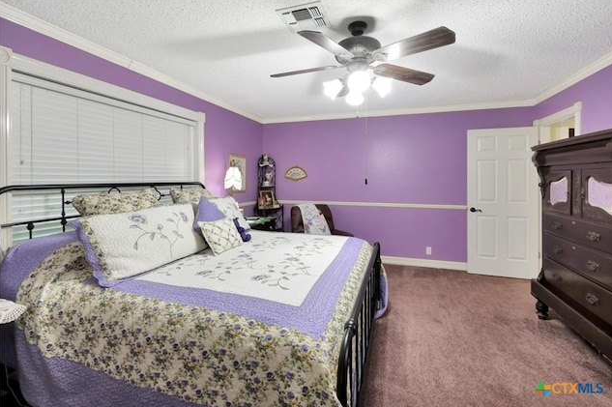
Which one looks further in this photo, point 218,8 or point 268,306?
point 218,8

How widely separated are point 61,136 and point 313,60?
79.8 inches

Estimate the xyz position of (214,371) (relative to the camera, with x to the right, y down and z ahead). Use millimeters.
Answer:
(-359, 660, 1122)

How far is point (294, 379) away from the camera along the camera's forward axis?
1.01m

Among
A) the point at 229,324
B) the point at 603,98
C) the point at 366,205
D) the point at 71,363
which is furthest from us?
the point at 366,205

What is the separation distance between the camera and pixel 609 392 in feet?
5.55

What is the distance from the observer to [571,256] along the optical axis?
2173 mm

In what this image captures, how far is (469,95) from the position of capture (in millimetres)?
3449

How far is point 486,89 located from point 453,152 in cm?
95

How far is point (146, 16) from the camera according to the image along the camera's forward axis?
1.83m

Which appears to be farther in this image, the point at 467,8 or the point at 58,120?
the point at 58,120

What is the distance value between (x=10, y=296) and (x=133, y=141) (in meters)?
1.52

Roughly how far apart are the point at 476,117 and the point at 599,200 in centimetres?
195

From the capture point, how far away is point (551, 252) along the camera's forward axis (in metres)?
2.47

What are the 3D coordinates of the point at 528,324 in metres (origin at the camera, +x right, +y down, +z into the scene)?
(1.94, 1.05, 2.47)

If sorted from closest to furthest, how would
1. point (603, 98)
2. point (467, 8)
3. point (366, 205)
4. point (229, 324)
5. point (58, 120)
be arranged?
point (229, 324), point (467, 8), point (58, 120), point (603, 98), point (366, 205)

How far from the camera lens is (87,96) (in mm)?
2233

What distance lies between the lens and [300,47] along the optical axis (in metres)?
2.22

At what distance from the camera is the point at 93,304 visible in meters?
1.38

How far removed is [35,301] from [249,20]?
2.02 metres

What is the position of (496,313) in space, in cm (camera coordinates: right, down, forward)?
(180, 104, 269)

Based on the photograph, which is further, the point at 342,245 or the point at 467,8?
the point at 342,245

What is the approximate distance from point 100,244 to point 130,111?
1.59 m
